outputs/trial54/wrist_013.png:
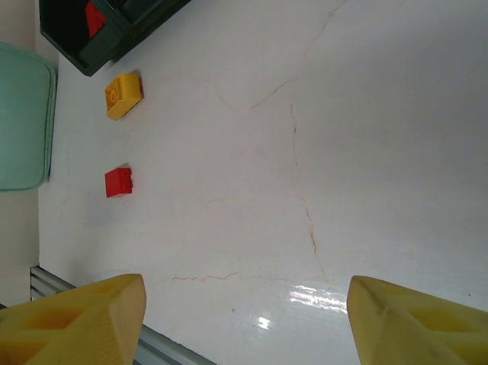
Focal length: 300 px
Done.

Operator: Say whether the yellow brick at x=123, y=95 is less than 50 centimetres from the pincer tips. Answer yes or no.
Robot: yes
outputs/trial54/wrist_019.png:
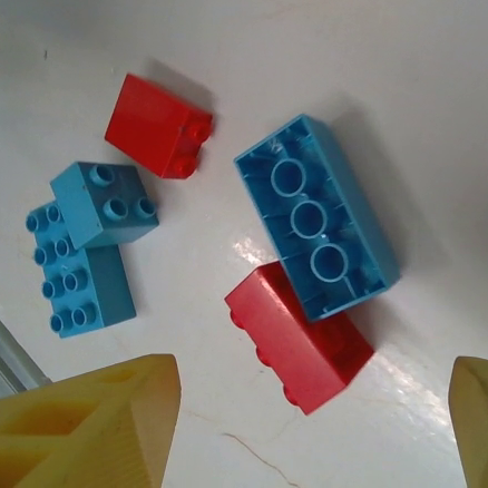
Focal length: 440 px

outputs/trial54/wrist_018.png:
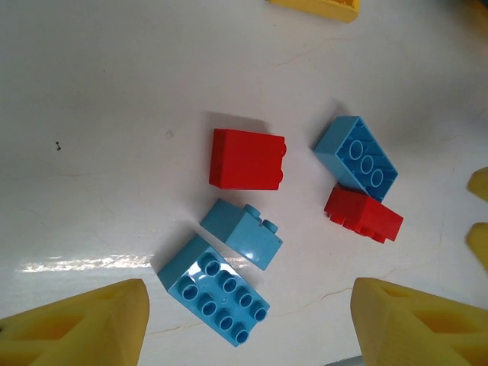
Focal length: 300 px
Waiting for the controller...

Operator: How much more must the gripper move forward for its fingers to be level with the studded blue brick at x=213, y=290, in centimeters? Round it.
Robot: 5 centimetres
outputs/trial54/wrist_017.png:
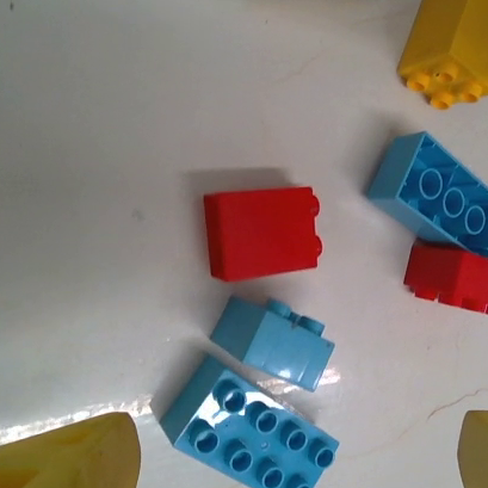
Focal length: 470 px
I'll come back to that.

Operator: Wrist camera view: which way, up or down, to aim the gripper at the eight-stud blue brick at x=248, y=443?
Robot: down
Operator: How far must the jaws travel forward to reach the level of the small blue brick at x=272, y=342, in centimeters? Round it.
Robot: 6 centimetres
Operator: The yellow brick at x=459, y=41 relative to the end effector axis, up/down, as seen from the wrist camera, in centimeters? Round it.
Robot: 7 centimetres up
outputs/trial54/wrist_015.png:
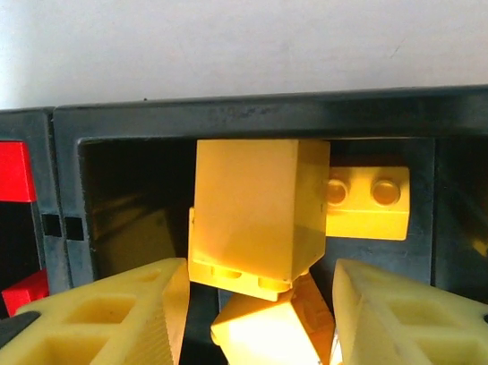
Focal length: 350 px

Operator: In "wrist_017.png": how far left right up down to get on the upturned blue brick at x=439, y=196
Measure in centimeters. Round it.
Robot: 6 centimetres right / 1 centimetre up
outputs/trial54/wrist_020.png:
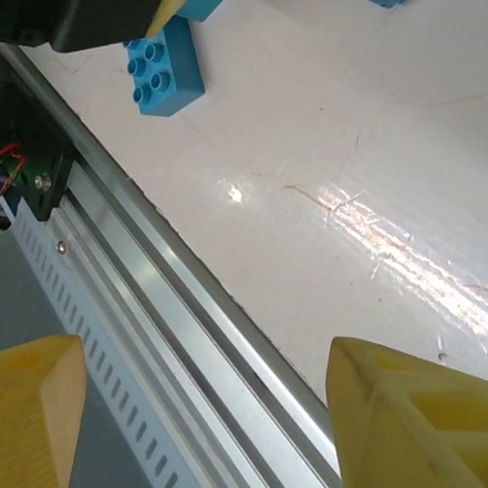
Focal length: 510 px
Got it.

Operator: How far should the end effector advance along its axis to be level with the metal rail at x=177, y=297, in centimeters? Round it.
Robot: 15 centimetres
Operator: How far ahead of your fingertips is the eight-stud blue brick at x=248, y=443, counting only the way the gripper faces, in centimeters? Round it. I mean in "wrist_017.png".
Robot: 6 centimetres
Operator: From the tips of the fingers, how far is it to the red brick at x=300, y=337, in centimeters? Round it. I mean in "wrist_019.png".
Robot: 5 centimetres
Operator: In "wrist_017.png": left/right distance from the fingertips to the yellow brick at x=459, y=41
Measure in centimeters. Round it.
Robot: 6 centimetres right
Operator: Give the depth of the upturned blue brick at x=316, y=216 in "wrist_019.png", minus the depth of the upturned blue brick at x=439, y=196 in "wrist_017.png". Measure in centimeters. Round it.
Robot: -5 centimetres
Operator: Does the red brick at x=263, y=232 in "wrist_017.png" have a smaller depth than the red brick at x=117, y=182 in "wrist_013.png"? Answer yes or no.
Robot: yes
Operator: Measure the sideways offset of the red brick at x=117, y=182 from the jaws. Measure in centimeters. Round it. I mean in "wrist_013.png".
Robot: 15 centimetres left
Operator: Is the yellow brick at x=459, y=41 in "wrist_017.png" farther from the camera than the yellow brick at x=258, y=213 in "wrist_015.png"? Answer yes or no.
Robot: yes
